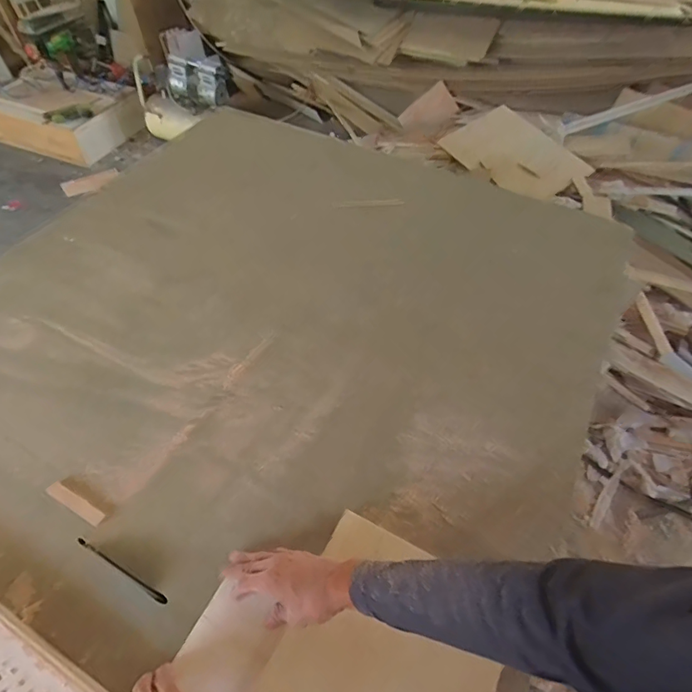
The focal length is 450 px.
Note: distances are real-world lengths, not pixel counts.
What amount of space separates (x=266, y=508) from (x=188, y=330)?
1.213 feet

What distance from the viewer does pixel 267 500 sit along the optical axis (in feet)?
2.132

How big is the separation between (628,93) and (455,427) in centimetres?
185.8

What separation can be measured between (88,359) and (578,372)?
87.1 centimetres

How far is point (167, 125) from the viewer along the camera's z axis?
2304 mm

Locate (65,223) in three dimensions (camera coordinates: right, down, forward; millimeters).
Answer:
(-640, -280, 1017)

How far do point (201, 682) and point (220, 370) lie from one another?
44.5 cm

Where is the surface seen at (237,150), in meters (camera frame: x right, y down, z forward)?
(-0.293, -0.529, 1.205)

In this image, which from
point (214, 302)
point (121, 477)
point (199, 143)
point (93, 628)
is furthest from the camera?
point (199, 143)

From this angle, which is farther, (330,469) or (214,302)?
(214,302)

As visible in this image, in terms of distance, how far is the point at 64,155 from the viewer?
7.774 feet

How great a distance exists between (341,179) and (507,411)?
0.701 metres

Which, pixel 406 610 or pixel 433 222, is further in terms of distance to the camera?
pixel 433 222

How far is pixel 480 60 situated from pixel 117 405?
87.10 inches

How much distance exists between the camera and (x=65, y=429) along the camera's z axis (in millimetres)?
702

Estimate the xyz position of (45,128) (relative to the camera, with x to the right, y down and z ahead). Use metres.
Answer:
(-1.548, -1.121, 2.292)

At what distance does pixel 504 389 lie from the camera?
76.6 centimetres

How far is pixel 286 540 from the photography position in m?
0.624

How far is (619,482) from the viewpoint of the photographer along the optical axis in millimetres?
1411

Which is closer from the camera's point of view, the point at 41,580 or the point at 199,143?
the point at 41,580

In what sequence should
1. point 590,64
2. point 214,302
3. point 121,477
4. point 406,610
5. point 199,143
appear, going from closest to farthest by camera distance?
point 406,610 → point 121,477 → point 214,302 → point 199,143 → point 590,64

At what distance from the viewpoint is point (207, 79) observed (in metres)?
2.189

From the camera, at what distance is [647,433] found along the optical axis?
149.5cm
